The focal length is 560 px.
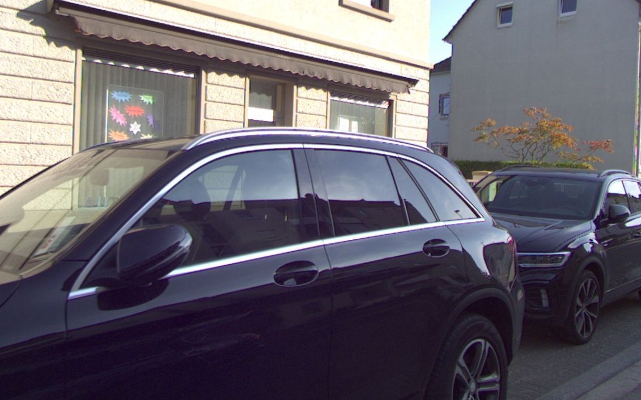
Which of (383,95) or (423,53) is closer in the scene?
(383,95)

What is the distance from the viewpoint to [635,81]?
23.6 m

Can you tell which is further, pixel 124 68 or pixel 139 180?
pixel 124 68

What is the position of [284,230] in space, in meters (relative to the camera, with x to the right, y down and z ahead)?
(-0.26, 0.20, 3.92)

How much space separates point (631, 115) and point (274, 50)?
19.1 metres

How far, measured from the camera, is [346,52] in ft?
36.7

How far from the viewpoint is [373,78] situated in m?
11.4

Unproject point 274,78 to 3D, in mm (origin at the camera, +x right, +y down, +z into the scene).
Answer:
(-852, -2130, 10114)

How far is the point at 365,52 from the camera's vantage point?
457 inches

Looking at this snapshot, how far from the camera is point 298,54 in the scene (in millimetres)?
9951

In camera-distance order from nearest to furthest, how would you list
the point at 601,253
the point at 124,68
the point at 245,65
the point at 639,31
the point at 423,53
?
the point at 601,253
the point at 124,68
the point at 245,65
the point at 423,53
the point at 639,31

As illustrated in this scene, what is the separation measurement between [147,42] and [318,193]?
6406mm

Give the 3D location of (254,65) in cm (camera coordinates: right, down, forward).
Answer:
(-114, -223, 952)

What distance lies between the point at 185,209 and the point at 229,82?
20.4 feet

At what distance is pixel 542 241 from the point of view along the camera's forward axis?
525cm

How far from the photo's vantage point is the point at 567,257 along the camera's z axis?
5.14 meters

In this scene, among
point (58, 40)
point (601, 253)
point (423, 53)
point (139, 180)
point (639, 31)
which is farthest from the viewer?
point (639, 31)

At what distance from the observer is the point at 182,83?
30.2 ft

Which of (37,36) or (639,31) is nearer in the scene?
(37,36)

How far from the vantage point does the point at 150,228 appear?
341 cm

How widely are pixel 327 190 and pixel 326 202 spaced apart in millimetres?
67

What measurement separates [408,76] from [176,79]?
536cm

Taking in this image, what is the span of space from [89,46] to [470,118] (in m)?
23.3
